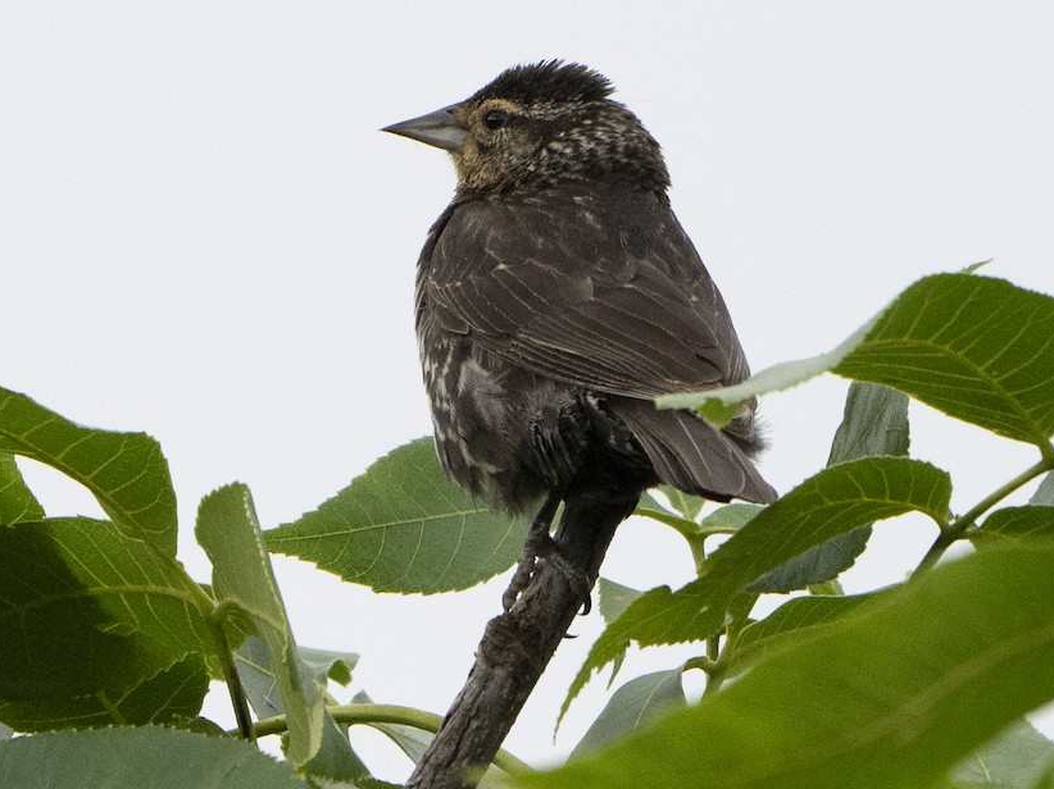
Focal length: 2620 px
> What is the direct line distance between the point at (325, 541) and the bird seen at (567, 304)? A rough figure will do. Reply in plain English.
It comes to 18 cm.
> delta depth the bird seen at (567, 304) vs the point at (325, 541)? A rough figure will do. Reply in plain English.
Around 17 cm deeper.
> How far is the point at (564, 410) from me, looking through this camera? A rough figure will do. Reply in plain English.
62 cm or so.
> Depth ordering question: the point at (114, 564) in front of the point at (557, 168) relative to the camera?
Yep
